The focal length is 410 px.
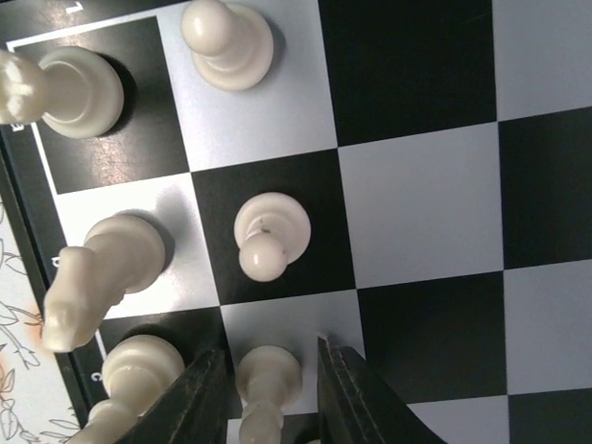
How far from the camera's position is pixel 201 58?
74 millimetres

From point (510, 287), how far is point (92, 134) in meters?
0.095

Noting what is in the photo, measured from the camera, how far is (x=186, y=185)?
0.088 meters

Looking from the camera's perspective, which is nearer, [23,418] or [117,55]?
[117,55]

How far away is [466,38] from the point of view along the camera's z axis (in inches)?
3.14

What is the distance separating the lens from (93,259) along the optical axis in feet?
0.231

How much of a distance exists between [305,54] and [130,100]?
0.122 feet

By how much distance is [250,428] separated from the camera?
7.9 cm

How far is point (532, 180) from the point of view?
8.6cm

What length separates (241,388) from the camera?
0.318 ft

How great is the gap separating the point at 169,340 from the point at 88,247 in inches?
1.32

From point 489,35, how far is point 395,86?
19 mm

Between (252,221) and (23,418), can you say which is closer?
(252,221)

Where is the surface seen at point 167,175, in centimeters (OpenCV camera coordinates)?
(-2.8, -1.0, 8.8)

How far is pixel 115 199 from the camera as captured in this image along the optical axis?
90mm

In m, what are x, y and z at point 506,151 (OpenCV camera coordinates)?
(0.042, -0.014, 0.085)

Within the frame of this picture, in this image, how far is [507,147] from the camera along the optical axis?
0.277 ft

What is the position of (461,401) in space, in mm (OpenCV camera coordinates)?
(39, 43, 100)

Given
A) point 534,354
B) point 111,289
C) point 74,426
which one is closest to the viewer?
point 111,289

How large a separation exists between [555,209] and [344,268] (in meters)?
0.045

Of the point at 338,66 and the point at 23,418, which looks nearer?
the point at 338,66

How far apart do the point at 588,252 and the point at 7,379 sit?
162 millimetres

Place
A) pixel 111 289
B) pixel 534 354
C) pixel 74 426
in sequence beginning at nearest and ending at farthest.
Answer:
pixel 111 289 < pixel 534 354 < pixel 74 426
